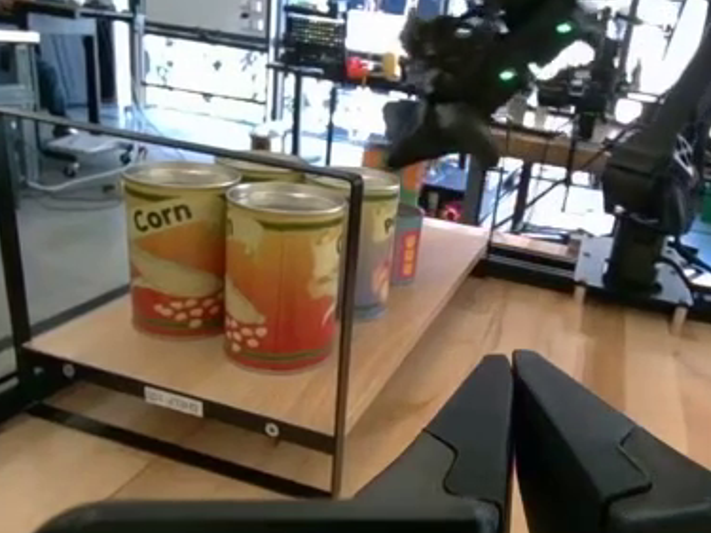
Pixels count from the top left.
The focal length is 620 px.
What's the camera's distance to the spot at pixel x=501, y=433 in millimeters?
Around 72 mm.

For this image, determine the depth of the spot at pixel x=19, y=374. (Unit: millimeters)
Around 392 mm.

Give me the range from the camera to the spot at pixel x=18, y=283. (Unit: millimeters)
Around 373 mm.

